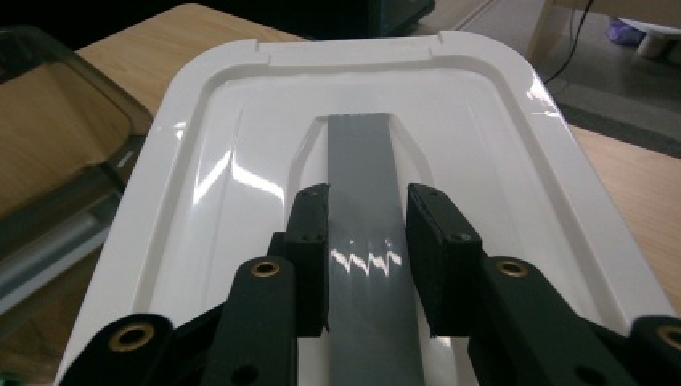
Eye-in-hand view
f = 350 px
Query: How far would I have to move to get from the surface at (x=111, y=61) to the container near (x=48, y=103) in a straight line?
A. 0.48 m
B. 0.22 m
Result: B
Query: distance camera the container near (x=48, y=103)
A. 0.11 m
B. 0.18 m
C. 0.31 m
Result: C
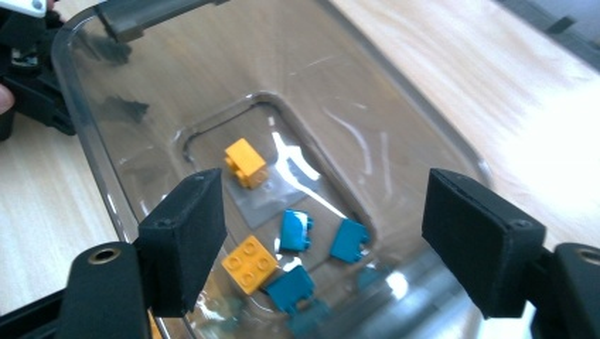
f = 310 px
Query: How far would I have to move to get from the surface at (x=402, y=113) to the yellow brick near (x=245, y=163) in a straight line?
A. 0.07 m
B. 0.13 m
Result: B
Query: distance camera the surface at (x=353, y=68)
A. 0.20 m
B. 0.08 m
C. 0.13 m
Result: A
